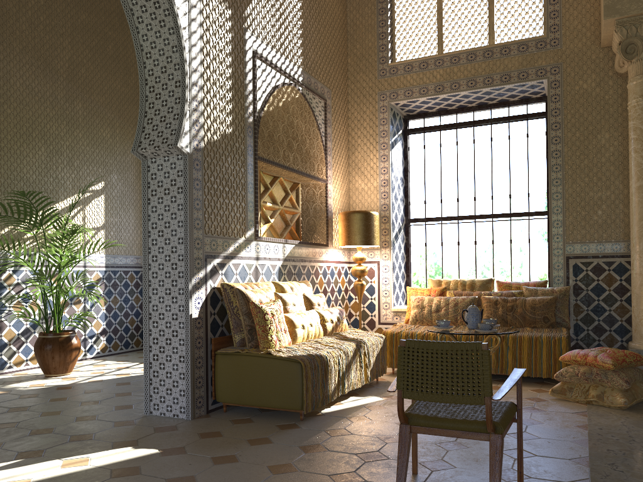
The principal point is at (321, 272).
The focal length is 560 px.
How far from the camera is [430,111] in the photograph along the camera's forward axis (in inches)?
443

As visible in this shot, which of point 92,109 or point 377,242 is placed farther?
point 92,109

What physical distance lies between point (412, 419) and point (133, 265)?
9.98 metres

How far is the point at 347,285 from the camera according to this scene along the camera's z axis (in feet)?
35.6

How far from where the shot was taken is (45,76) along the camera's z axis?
34.8 ft

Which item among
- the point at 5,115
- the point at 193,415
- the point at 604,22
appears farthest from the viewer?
the point at 5,115

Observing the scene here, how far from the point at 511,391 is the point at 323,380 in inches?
116

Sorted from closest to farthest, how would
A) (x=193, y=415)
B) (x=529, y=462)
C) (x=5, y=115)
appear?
(x=529, y=462) → (x=193, y=415) → (x=5, y=115)

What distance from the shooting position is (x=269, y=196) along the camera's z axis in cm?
879

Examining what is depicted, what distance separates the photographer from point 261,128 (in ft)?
26.2

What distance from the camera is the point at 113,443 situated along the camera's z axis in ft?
18.4

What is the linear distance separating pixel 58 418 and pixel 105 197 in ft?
21.2

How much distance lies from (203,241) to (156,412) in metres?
2.12

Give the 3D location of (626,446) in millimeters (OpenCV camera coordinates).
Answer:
(2906, 1664, 5301)

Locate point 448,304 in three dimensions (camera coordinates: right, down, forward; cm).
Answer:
(214, 55, 942)

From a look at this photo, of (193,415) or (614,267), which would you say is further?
(614,267)

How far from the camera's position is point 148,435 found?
5856 millimetres

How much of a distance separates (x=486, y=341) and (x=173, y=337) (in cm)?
373

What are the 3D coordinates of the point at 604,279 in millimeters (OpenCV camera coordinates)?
(4630, 124, 9100)

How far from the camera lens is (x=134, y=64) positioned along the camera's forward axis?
41.8 ft

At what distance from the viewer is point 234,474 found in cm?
467

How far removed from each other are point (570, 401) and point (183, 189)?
5549 millimetres

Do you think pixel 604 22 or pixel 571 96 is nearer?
pixel 604 22
